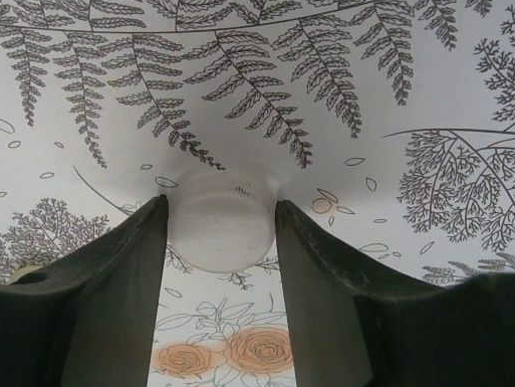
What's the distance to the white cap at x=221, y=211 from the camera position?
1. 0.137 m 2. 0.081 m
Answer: 1.
